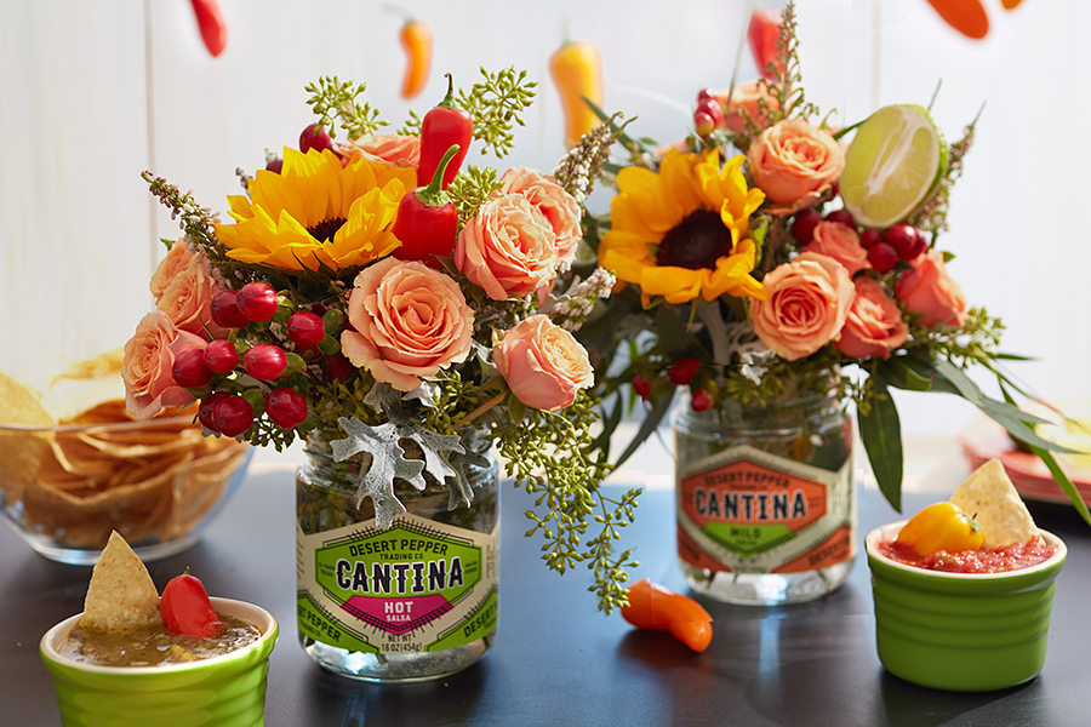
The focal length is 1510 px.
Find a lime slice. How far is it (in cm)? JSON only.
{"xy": [892, 165], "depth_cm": 77.1}
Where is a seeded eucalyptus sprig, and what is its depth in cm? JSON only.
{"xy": [497, 108], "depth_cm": 69.0}
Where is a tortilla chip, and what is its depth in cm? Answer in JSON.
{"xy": [119, 590], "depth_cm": 63.5}
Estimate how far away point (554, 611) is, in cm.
81.8
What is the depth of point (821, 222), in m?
0.781
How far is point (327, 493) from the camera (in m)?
0.695
